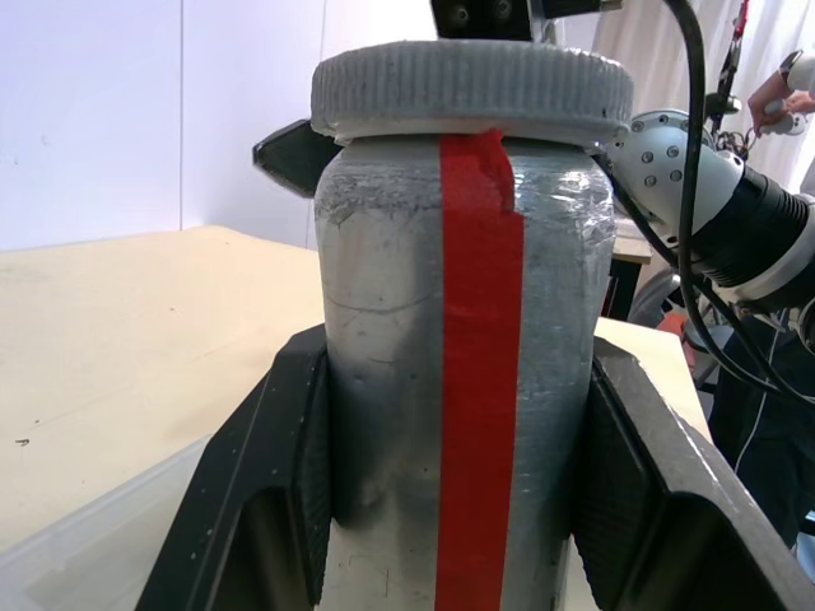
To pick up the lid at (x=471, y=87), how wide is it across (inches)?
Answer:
around 0.4 in
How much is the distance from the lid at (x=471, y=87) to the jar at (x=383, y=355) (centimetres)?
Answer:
around 3.6 cm
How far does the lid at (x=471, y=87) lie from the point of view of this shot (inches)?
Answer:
around 2.4 in
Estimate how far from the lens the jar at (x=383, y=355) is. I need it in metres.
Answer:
around 0.067 m
